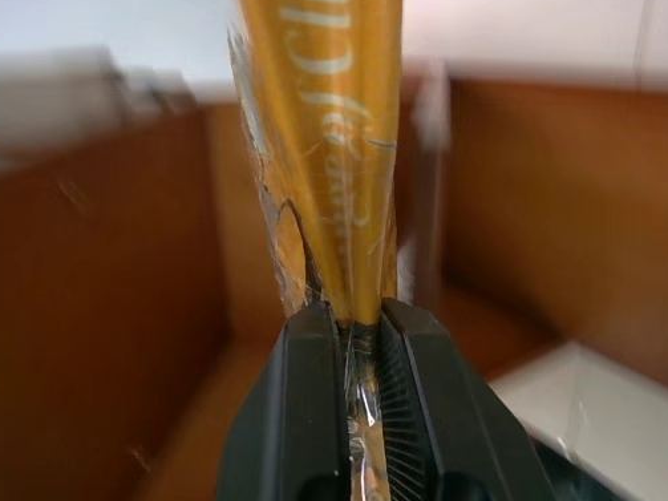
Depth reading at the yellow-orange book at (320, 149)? 8.2cm.
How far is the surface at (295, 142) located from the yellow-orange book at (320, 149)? 0.4cm.
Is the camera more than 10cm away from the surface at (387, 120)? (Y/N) N.
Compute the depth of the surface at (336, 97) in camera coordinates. 8.0cm.
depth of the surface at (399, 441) 7.3cm.
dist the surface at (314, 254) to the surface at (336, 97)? 2.5cm.
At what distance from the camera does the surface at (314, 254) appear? 8.7cm.
